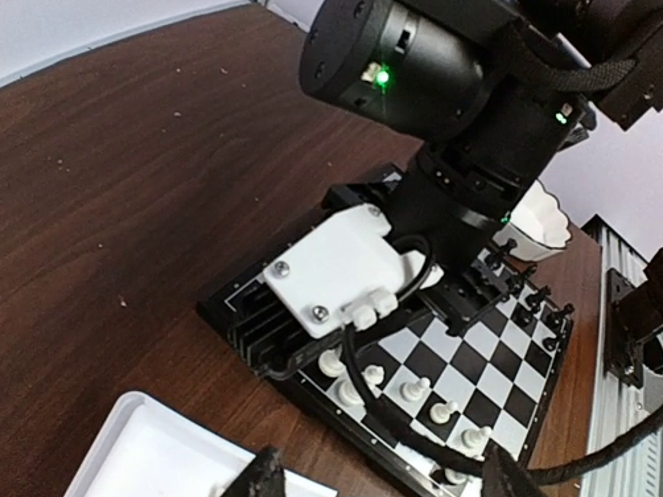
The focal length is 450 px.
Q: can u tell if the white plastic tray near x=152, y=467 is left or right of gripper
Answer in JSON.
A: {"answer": "left"}
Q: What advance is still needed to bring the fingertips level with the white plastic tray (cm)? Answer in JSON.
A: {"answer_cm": 8}
